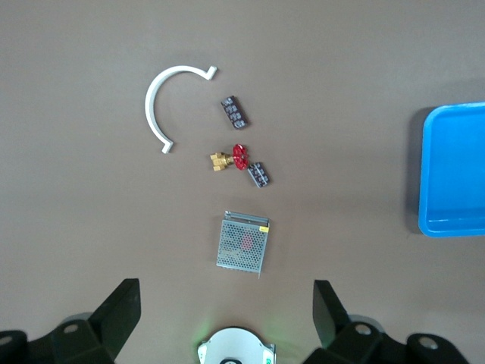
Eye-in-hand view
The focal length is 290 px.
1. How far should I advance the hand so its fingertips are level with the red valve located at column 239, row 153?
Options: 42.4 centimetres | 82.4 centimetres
42.4 centimetres
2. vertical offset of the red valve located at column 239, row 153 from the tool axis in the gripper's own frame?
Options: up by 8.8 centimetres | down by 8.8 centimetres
up by 8.8 centimetres
